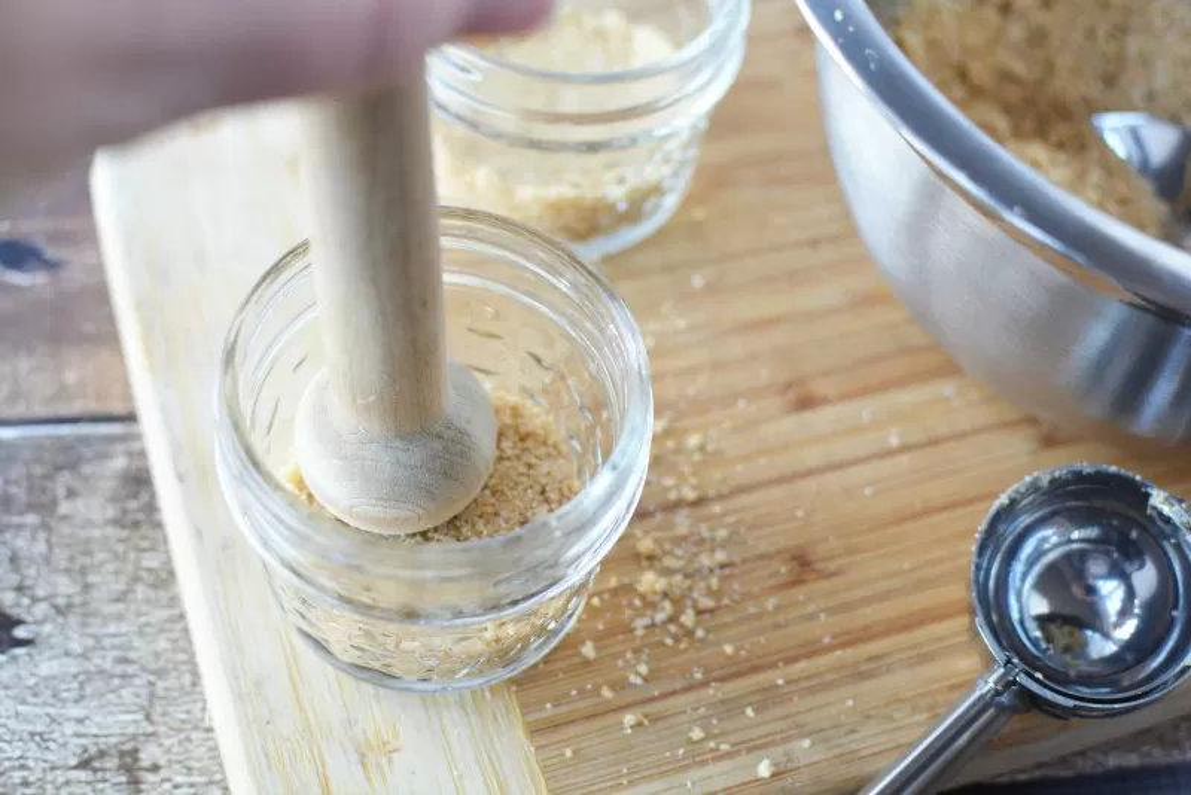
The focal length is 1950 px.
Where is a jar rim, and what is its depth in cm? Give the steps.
Location: (451, 551)
Opposite edges: (219, 441), (651, 393)
Size in pixels = sqrt((651 - 219)^2 + (441 - 393)^2) = 435 px
Physical size ≈ 6.9 cm
Depth = focal length * physical size / size in pixels = 1950 * 6.9 / 435 = 30.9 cm
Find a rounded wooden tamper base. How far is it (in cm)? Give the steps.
Location: (396, 460)
Opposite edges: (298, 466), (495, 451)
Size in pixels = sqrt((495 - 298)^2 + (466 - 451)^2) = 198 px
Physical size ≈ 3.2 cm
Depth = focal length * physical size / size in pixels = 1950 * 3.2 / 198 = 31.5 cm
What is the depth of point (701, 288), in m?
0.393
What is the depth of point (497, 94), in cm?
38.8
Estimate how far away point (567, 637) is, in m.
0.347
